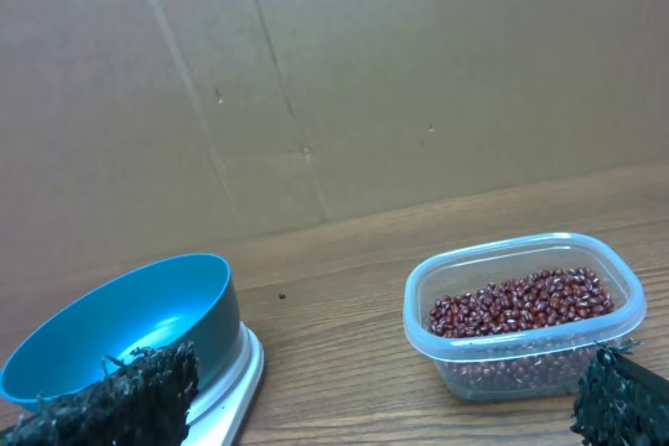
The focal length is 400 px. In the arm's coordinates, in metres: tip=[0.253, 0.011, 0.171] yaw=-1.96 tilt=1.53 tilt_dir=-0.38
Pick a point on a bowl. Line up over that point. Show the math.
Bowl: at (518, 364)
Where the gripper would land: below the image
Offset right in the image ≈ 0.050 m
Offset up in the image ≈ 0.118 m
Image right, in the arm's axes = (cos(yaw), sin(yaw)) = (cos(-1.96), sin(-1.96)) = (-0.379, -0.925)
Image up, in the arm's axes = (-sin(yaw), cos(yaw)) = (0.925, -0.379)
Move = offset right · image right + offset up · image up = 0.050 · (-0.379, -0.925) + 0.118 · (0.925, -0.379) = (0.090, -0.091) m
Goal = tip + move = (0.253, 0.011) + (0.090, -0.091) = (0.343, -0.080) m
Length of the move = √(0.090² + (-0.091)²) = 0.128 m
Lined up already (within 0.02 m)? 0.128 ≥ 0.02, so no
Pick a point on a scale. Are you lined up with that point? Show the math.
Scale: at (221, 403)
Where the gripper would land: below the image
Offset right in the image ≈ -0.175 m
Offset up in the image ≈ 0.145 m
Image right, in the arm's axes = (cos(yaw), sin(yaw)) = (cos(-1.96), sin(-1.96)) = (-0.379, -0.925)
Image up, in the arm's axes = (-sin(yaw), cos(yaw)) = (0.925, -0.379)
Move = offset right · image right + offset up · image up = -0.175 · (-0.379, -0.925) + 0.145 · (0.925, -0.379) = (0.200, 0.107) m
Goal = tip + move = (0.253, 0.011) + (0.200, 0.107) = (0.453, 0.118) m
Length of the move = √(0.200² + 0.107²) = 0.227 m
Lined up (within 0.02 m)? 0.227 ≥ 0.02, so no
